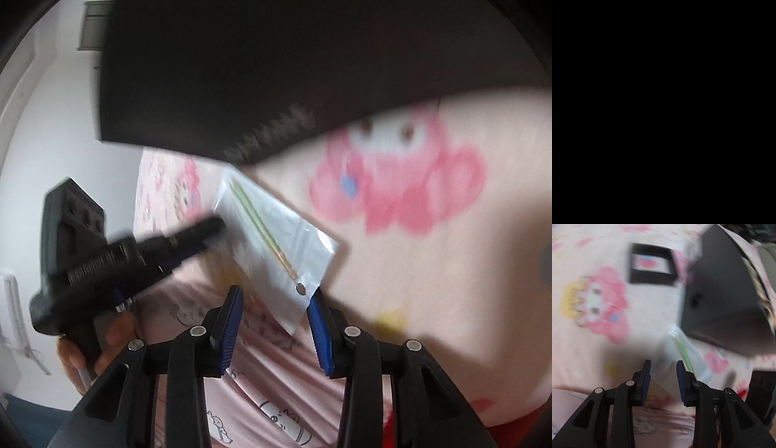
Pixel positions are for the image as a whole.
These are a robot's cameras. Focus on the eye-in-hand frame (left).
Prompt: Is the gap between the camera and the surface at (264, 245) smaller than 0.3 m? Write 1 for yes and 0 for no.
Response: 1

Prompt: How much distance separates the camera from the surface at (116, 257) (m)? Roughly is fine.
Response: Somewhere near 0.09 m.

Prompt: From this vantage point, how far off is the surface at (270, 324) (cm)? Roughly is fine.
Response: It's 14 cm away.

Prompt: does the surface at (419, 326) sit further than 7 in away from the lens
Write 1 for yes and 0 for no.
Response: 0

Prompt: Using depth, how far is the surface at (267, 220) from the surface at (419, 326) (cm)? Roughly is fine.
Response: Around 11 cm.

